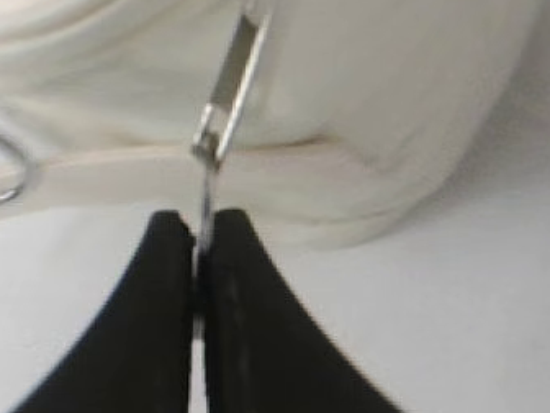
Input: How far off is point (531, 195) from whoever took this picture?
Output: It's about 19.7 centimeters away.
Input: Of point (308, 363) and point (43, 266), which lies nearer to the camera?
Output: Point (308, 363) is the nearer one.
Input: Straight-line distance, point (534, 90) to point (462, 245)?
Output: The distance is about 4.3 centimeters.
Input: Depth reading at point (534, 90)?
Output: Its depth is about 20.4 centimeters.
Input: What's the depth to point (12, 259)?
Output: Around 24.4 centimeters.
